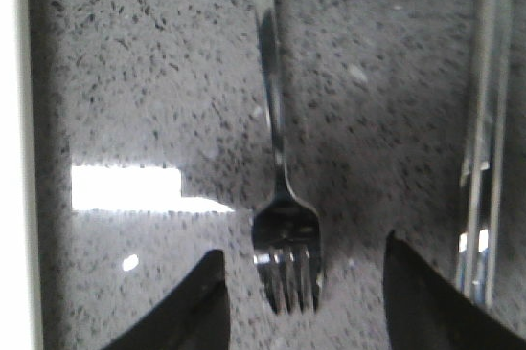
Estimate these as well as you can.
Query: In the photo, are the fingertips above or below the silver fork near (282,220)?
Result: In the photo, the fingertips are below the silver fork near (282,220).
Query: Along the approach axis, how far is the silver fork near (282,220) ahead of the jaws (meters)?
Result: About 0.051 meters along the axis.
